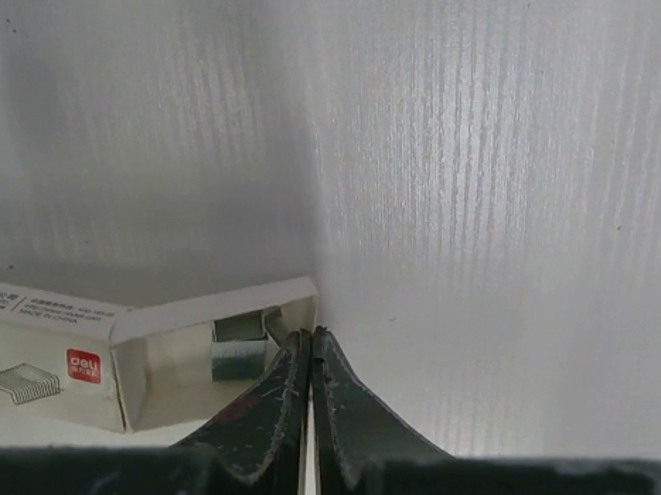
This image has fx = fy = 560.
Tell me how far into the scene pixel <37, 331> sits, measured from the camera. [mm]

Maybe 129 mm.

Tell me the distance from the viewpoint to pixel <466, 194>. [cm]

Around 14 cm.

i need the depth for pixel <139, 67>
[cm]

The depth is 13 cm.

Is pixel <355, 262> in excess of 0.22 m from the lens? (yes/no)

no

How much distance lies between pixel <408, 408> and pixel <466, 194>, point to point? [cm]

7 cm

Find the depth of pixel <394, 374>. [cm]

I'd estimate 16 cm.

